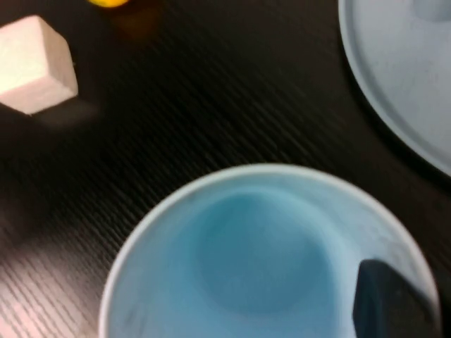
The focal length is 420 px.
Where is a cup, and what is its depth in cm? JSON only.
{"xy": [246, 261], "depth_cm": 19.0}
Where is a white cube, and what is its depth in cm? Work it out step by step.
Position in the image: (35, 67)
Edges: (39, 16), (39, 111)
Size in pixels = 111 - 16 = 95 px
Actual size ≈ 5.2 cm
Depth = focal length · actual size / size in pixels = 420 · 5.2 / 95 = 23.0 cm
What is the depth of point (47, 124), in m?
0.249
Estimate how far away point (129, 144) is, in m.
0.235
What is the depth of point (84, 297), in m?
0.224
